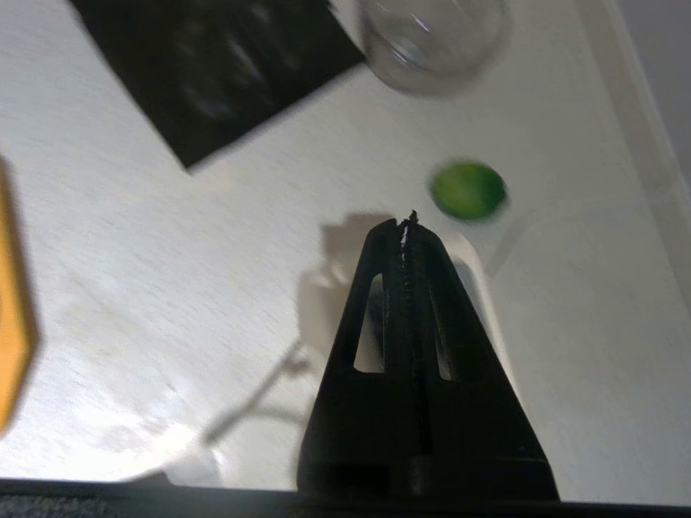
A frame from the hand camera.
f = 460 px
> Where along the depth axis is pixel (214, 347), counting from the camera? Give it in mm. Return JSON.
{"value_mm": 409}
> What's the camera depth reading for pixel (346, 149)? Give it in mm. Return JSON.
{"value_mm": 482}
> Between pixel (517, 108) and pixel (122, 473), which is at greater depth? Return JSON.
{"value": "pixel (517, 108)"}
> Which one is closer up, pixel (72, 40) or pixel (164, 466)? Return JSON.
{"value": "pixel (164, 466)"}
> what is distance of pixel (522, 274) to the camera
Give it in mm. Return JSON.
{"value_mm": 490}
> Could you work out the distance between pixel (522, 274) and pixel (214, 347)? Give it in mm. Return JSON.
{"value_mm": 321}
